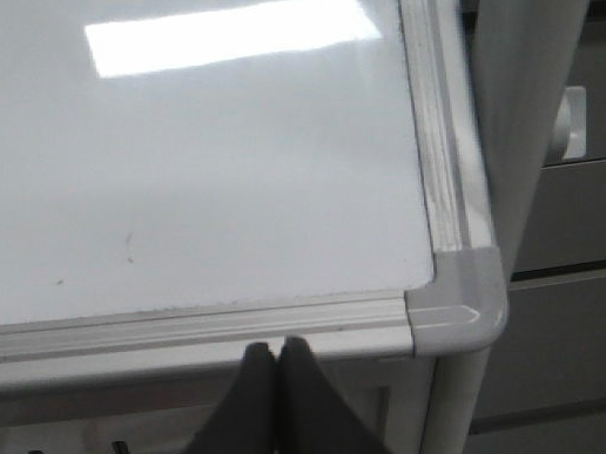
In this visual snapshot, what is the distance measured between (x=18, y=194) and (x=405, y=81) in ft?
0.44

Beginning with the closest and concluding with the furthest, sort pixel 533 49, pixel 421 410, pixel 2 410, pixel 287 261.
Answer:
pixel 533 49 → pixel 287 261 → pixel 2 410 → pixel 421 410

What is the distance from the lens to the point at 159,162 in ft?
0.61

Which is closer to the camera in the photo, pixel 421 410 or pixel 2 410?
pixel 2 410

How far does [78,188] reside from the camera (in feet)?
0.60

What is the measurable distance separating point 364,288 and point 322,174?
4.0cm

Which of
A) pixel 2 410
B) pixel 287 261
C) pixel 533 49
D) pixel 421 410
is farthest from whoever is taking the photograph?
pixel 421 410

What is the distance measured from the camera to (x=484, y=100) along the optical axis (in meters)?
0.19

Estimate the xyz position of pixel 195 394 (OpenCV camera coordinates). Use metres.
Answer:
(-0.036, 0.057, 0.194)

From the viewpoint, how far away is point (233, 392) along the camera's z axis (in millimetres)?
91

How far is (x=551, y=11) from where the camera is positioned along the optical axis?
15.3cm

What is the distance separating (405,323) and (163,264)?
0.08 m

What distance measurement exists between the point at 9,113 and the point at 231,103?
0.07 metres

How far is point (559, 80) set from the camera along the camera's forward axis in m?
0.17

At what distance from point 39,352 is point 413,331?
0.11m

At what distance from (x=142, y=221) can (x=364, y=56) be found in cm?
9.3

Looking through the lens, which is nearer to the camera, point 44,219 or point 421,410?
point 44,219

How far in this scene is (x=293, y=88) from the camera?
195 mm

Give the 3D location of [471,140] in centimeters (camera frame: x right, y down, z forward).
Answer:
(5.6, -2.9, 19.3)

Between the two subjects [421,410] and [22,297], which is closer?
[22,297]

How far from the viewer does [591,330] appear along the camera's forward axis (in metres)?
0.78

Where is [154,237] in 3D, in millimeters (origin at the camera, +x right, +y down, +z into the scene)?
(-48, 3, 183)

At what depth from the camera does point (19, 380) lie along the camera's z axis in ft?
0.55
